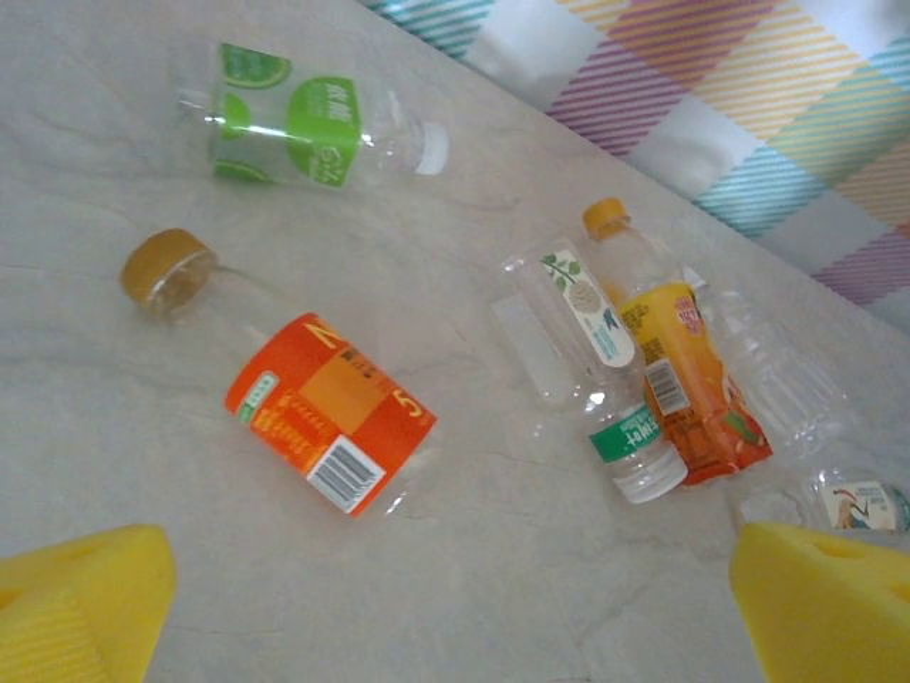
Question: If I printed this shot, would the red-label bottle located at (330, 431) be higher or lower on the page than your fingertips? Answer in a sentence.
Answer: The red-label bottle located at (330, 431) is higher in the shot.

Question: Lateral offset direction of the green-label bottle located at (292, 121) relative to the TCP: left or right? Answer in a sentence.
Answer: Aligning the TCP with the green-label bottle located at (292, 121) requires a shift to the left.

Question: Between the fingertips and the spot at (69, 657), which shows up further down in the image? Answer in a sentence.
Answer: The spot at (69, 657) is further down in the image.

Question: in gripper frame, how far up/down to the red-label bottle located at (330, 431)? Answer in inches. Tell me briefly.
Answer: Move the gripper 2.3 inches down.

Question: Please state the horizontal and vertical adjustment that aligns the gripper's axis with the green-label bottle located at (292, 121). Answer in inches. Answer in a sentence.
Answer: The gripper should go 3.2 inches to the left and 1.9 inches up.

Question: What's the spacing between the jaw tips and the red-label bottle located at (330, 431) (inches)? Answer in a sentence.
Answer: The separation between the fingertips and the red-label bottle located at (330, 431) measures 5.6 inches.

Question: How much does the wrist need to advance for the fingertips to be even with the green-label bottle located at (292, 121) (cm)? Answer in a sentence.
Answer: The approach depth from the fingertips to the green-label bottle located at (292, 121) is about 24.2 centimeters.

